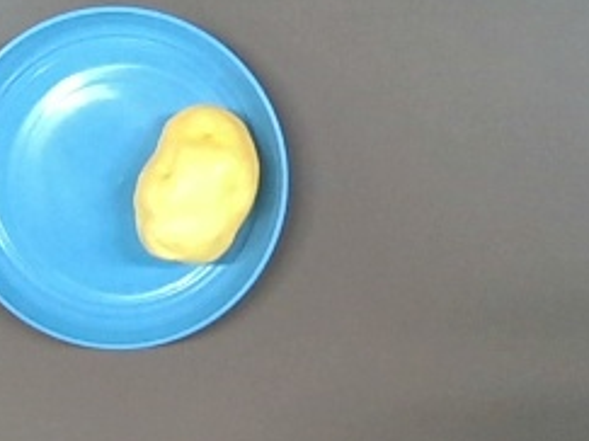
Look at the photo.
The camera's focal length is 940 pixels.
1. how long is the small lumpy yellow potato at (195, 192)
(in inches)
approx. 3.5 inches
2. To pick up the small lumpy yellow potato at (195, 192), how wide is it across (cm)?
approx. 6.2 centimeters
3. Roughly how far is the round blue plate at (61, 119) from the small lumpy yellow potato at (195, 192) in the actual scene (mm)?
approx. 102 millimeters
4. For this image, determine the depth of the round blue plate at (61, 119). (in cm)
approx. 56.1 centimeters
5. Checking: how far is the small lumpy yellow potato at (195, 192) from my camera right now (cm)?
approx. 51.6 centimeters
